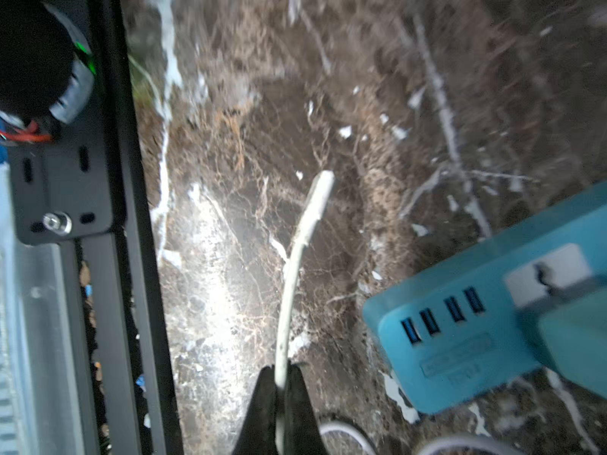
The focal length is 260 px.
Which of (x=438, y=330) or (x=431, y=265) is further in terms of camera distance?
(x=431, y=265)

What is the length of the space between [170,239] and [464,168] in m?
0.186

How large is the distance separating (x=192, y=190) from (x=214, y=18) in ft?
0.347

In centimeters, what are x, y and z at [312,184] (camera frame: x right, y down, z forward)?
(0.5, -2.5, 16.1)

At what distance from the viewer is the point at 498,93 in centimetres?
16.5

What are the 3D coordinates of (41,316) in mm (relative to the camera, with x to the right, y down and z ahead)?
(-179, 56, 153)

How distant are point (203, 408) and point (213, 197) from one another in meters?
0.127

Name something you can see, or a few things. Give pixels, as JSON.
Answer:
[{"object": "thin white cable", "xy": [293, 260]}]

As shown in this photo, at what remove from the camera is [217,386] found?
0.511 feet

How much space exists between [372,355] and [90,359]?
0.186 meters

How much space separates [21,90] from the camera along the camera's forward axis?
0.410 feet

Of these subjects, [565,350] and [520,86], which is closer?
[565,350]

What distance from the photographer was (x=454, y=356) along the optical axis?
0.128m

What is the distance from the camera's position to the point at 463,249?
0.160 meters

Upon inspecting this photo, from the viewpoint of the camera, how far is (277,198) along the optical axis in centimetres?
16.1

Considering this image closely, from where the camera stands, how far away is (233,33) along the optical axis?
0.538 feet

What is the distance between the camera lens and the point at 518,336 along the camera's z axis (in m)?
0.128
